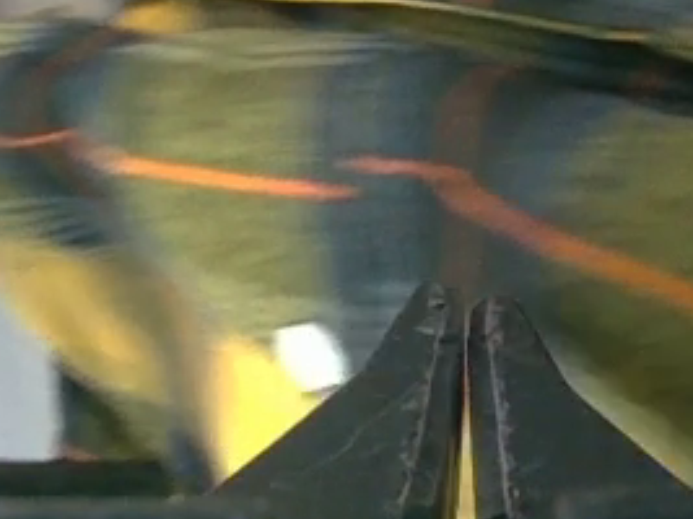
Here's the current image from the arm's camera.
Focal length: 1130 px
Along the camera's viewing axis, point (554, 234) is 13.4 centimeters out.
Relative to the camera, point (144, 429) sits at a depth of 31.2 centimeters.
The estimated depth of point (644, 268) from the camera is 12.6 centimeters.
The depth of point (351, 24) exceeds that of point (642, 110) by 4.9 centimeters.
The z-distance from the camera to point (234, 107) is 17.7 centimeters.
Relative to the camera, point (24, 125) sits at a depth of 23.8 centimeters.
